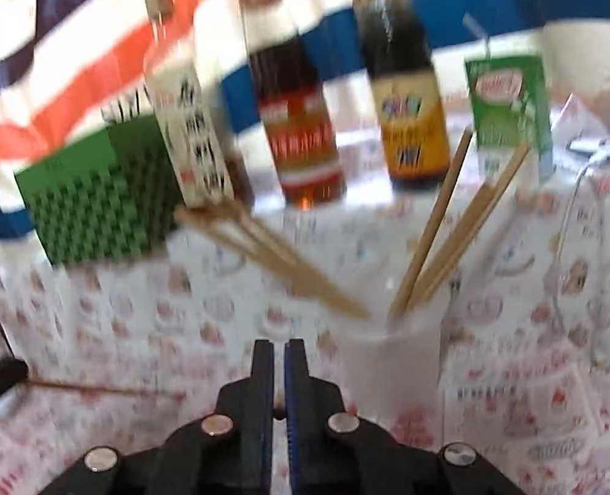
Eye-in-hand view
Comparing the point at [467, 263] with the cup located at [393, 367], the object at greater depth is the point at [467, 263].
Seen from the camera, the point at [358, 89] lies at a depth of 0.317 metres.
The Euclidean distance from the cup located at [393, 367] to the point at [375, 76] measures 0.224 metres.
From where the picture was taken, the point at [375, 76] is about 0.279 metres away.
